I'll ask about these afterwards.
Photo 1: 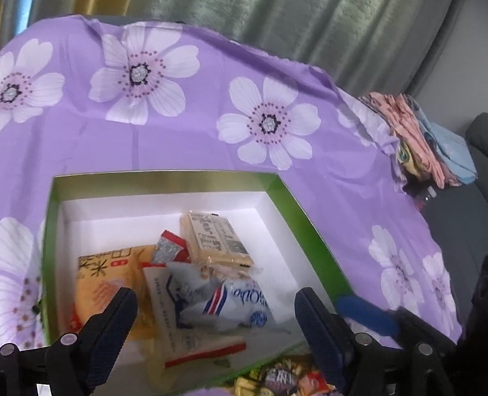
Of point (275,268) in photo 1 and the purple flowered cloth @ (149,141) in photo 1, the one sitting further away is the purple flowered cloth @ (149,141) in photo 1.
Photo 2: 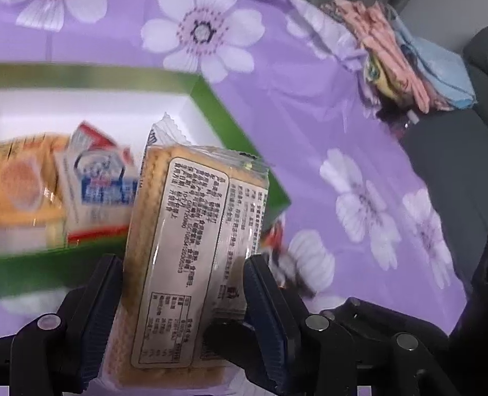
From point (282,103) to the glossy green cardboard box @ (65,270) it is 52 centimetres.
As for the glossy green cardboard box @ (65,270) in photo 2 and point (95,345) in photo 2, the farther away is the glossy green cardboard box @ (65,270) in photo 2.
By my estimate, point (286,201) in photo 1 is 30 centimetres from the camera.
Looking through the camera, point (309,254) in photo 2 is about 37 centimetres away.
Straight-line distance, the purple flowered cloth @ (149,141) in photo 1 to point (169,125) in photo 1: 9 centimetres.
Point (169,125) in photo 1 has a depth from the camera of 46 centimetres.
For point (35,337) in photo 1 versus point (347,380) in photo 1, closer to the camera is point (347,380) in photo 1.
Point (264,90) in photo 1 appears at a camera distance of 50 centimetres.
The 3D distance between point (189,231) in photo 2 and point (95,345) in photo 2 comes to 6 centimetres.
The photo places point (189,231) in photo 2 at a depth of 12 centimetres.
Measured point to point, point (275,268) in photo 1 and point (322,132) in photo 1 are 38 centimetres apart.
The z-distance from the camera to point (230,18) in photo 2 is 55 centimetres.
